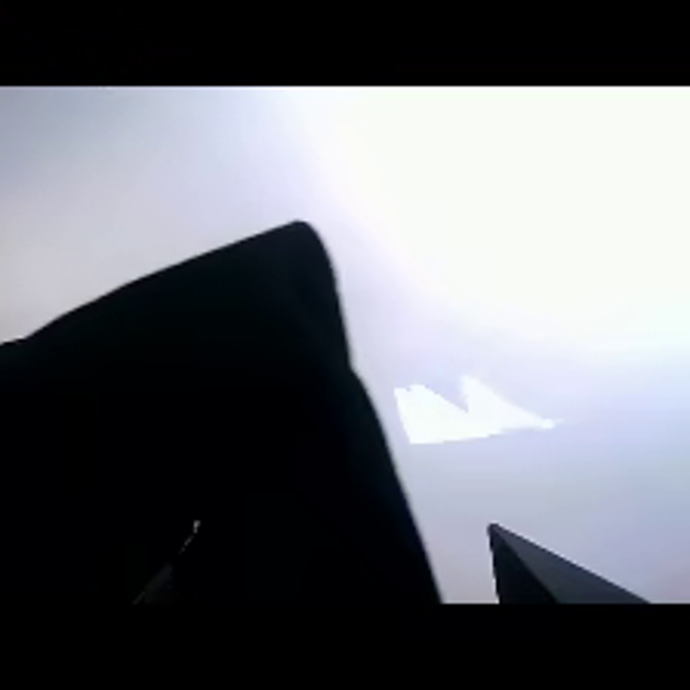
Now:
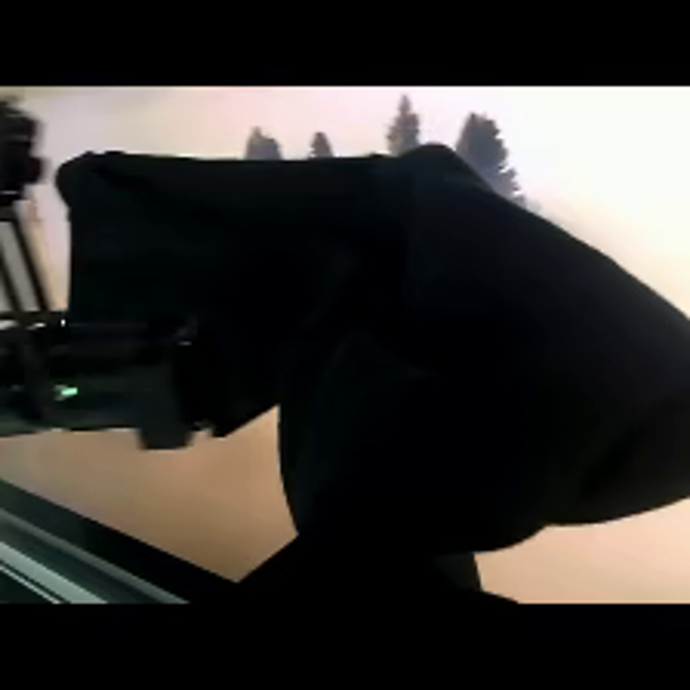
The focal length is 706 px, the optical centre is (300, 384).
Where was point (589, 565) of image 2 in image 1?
out of view
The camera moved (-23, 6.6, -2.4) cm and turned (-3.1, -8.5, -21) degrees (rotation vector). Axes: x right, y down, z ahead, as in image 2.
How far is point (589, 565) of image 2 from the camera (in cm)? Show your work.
Same point in image 1: out of view, so can't triangulate
Depth ≈ 48.5 cm
